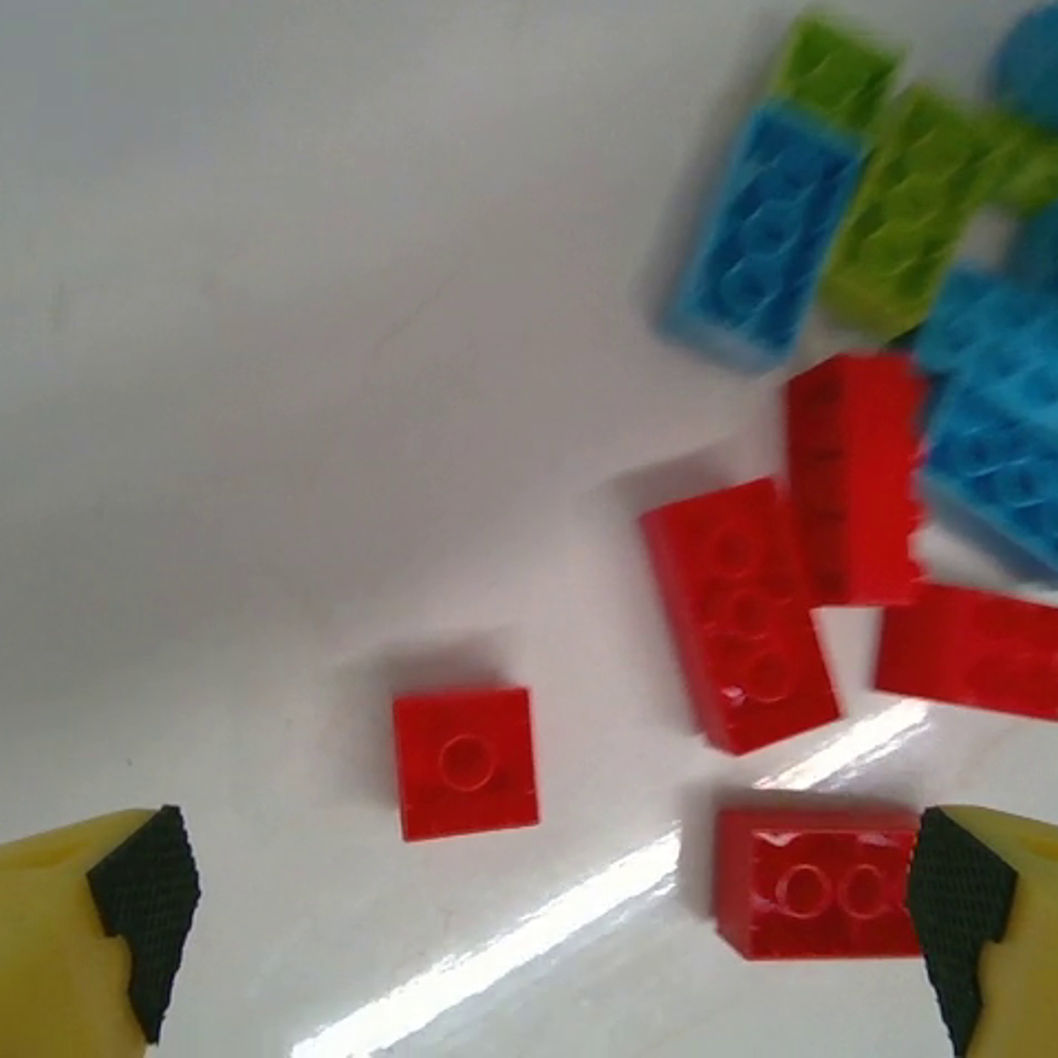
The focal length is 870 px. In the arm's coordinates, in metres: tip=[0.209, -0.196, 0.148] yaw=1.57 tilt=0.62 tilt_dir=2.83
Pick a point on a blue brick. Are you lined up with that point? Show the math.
Blue brick: pixel (748, 285)
Spot straight below the gripper: (447, 746)
Error right in the picture ~ 0.079 m
Error up in the picture ~ 0.115 m
Picture right, in the arm's axes = (cos(yaw), sin(yaw)) = (cos(1.57), sin(1.57)) = (0.001, 1.000)
Picture up, in the arm's axes = (-sin(yaw), cos(yaw)) = (-1.000, 0.001)
Move = error right * picture right + error up * picture up = 0.079 * (0.001, 1.000) + 0.115 * (-1.000, 0.001) = (-0.115, 0.079) m
Goal = tip + move = (0.209, -0.196) + (-0.115, 0.079) = (0.094, -0.117) m
Length of the move = sqrt((-0.115)**2 + 0.079**2) = 0.140 m
Lined up (within 0.02 m)? 0.140 >= 0.02, so no
